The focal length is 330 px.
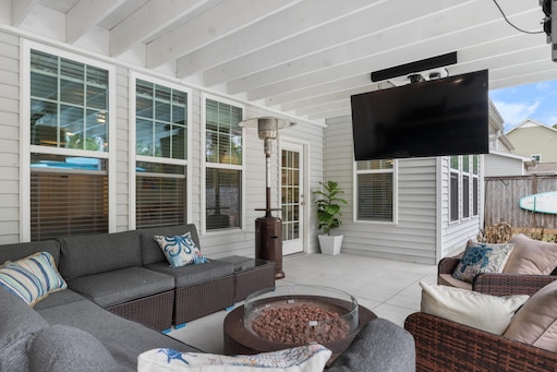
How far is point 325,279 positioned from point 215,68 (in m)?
3.25

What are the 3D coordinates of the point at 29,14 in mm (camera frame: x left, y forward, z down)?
(2259, 2951, -1554)

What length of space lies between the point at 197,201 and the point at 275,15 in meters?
2.45

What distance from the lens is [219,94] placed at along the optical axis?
4.73 meters

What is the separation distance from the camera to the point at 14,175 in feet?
9.57

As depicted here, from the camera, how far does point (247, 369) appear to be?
80cm

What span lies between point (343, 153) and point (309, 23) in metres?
3.93

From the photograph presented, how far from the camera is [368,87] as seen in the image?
16.5ft

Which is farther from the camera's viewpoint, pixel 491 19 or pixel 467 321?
pixel 491 19

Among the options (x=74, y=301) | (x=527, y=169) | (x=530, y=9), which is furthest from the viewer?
(x=527, y=169)

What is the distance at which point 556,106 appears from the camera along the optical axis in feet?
91.0

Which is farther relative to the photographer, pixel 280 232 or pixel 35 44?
pixel 280 232

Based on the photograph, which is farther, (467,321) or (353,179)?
(353,179)

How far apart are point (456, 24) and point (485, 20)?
0.75ft

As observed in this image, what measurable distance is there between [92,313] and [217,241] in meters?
2.66

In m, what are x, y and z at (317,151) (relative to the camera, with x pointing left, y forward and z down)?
(-0.79, 6.85, -0.71)

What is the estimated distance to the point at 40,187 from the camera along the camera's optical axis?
3.07m

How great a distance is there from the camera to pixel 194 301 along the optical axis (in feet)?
10.0

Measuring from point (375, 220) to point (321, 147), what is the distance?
1.83 metres

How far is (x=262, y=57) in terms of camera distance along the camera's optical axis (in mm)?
3960

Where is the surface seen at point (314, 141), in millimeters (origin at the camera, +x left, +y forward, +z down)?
(-717, 6760, -900)

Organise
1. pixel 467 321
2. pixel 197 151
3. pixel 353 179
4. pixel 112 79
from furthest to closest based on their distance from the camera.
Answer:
1. pixel 353 179
2. pixel 197 151
3. pixel 112 79
4. pixel 467 321

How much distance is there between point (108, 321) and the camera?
6.39 feet
